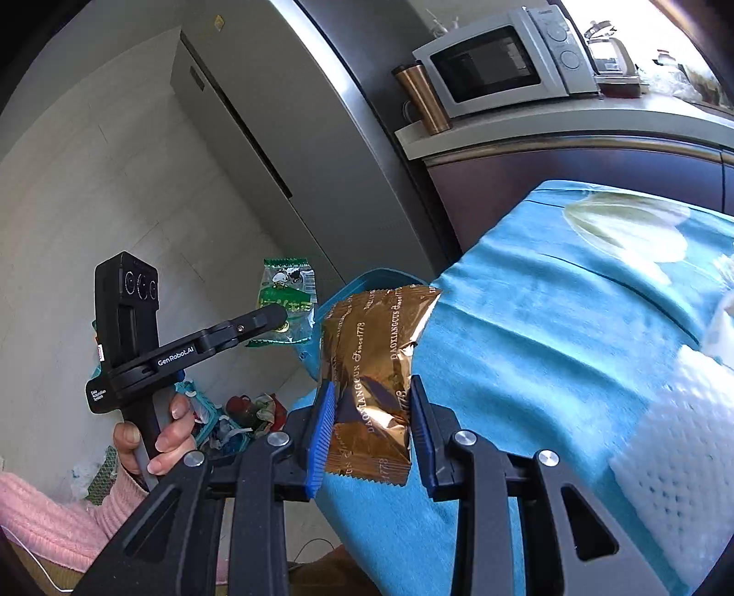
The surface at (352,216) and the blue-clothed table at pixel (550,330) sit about 29.8 inches from each other.
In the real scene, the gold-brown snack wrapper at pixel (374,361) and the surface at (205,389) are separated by 59.4 inches, point to point.
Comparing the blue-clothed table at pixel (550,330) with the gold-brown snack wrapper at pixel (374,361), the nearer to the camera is the gold-brown snack wrapper.
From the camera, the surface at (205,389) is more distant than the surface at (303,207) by 12.4 inches.
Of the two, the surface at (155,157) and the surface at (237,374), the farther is the surface at (237,374).
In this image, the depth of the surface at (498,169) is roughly 19.9 inches.
